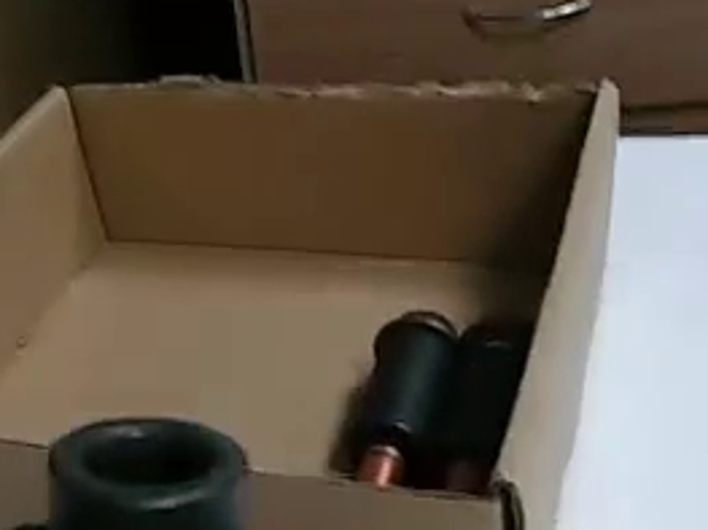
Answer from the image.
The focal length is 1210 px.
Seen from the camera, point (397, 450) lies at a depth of 32cm.
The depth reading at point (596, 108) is 36cm.
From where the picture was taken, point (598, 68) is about 129cm away.
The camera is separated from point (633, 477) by 32cm.
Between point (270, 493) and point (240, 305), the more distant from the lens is point (240, 305).
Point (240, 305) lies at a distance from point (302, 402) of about 6cm.
